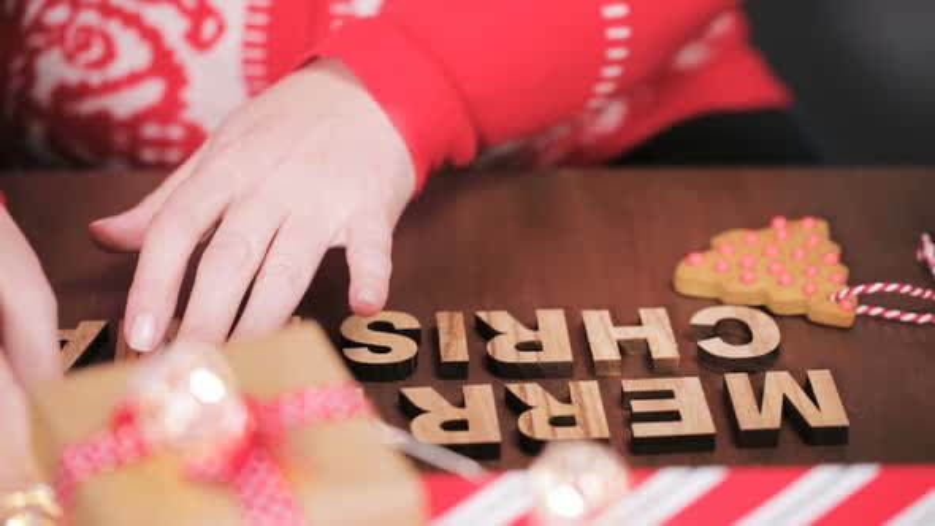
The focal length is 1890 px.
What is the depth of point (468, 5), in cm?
93.9
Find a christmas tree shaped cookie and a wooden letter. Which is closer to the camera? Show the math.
Christmas tree shaped cookie: pixel (772, 271), depth ≈ 87.3 cm
Wooden letter: pixel (794, 403), depth ≈ 78.5 cm
Depths: 78.5 < 87.3
Closer: wooden letter
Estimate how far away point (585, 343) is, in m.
0.834
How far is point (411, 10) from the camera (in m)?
0.934
